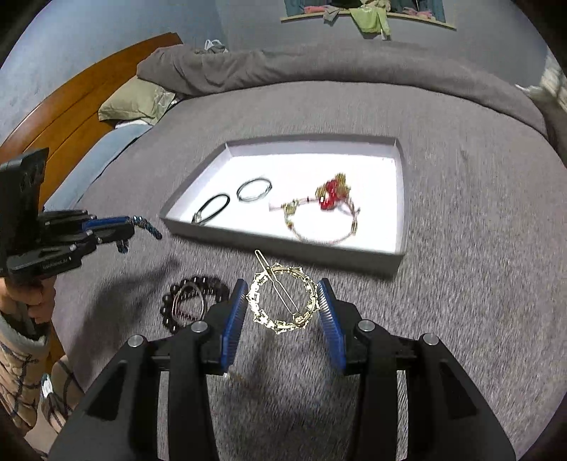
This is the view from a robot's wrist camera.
Has point column 333, row 204 got more than 100 millimeters of space between it and the camera? (yes/no) -> Yes
Depth ordering question: point column 161, row 90 in front of point column 405, row 111 relative to the camera? (yes/no) -> No
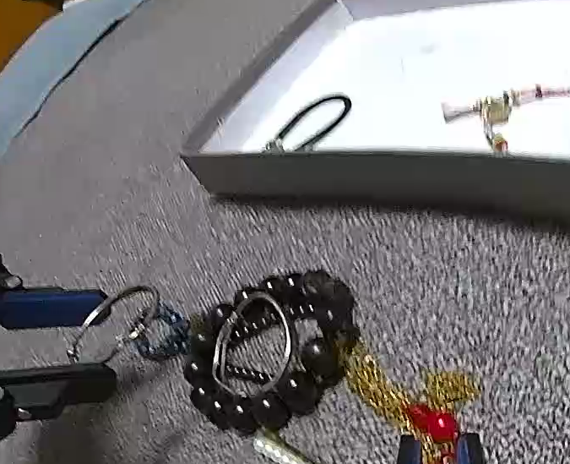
Has point column 498, row 404 got more than 300 millimeters of space between it and the camera? (yes/no) -> No
Depth ordering question: point column 387, row 7 in front of point column 525, row 207 relative to the camera? (yes/no) -> No
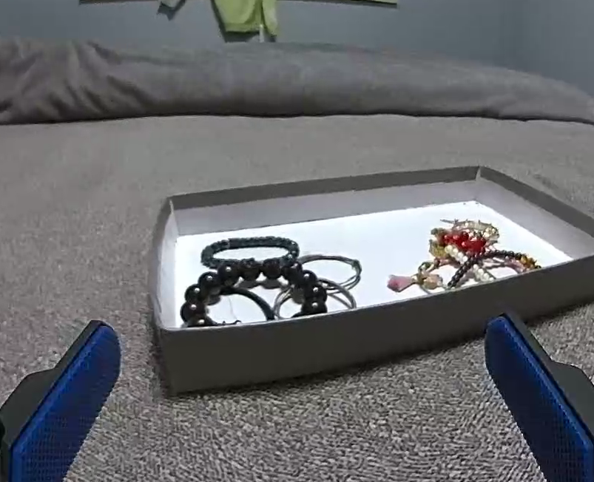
Has point column 583, row 98 got more than 1300 millimeters of space between it and the camera? (yes/no) -> No
Depth ordering question: point column 476, row 384 in front of point column 504, row 79 relative to the camera? (yes/no) -> Yes
